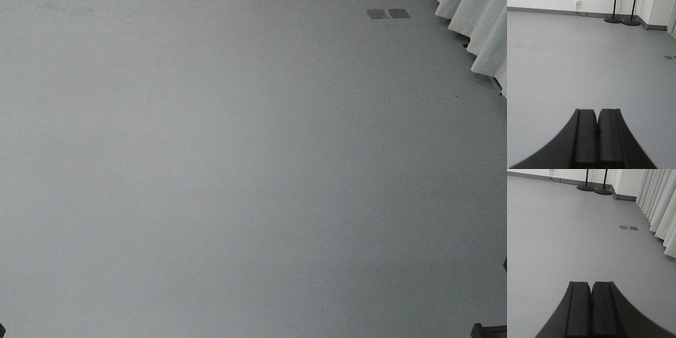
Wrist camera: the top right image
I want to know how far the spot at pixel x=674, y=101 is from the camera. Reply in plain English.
The range from the camera to the spot at pixel x=674, y=101 is 152.7 cm.
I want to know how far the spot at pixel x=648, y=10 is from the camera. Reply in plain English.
The range from the camera to the spot at pixel x=648, y=10 is 317.3 cm.
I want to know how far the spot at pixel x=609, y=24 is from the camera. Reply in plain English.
The range from the camera to the spot at pixel x=609, y=24 is 346.4 cm.
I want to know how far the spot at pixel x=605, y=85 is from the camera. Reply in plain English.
The range from the camera to the spot at pixel x=605, y=85 is 167.6 cm.
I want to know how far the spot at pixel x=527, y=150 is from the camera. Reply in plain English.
The range from the camera to the spot at pixel x=527, y=150 is 107.7 cm.
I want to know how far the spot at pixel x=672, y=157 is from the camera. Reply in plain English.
The range from the camera to the spot at pixel x=672, y=157 is 107.5 cm.
